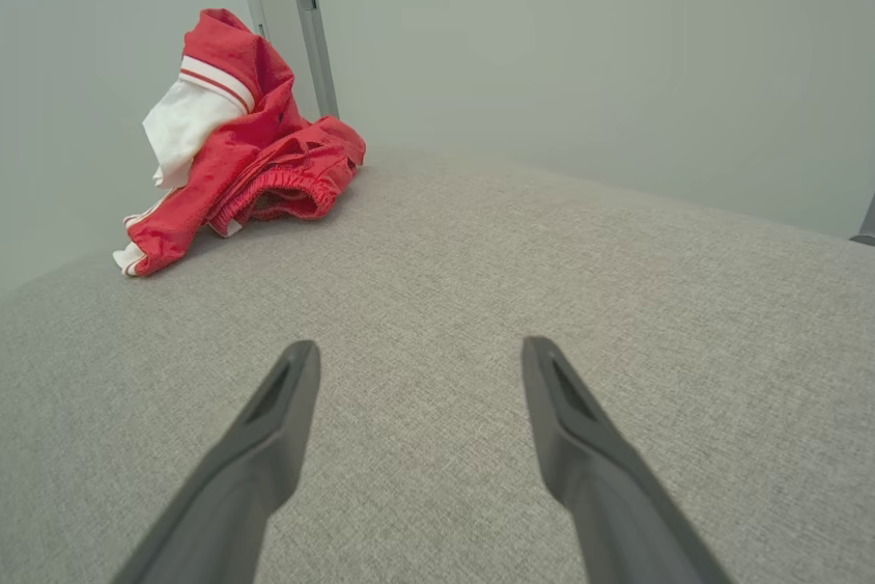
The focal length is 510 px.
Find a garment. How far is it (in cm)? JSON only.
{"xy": [257, 163], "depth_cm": 40.4}
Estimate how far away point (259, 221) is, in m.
0.443
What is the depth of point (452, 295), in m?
0.307
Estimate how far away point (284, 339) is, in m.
0.298
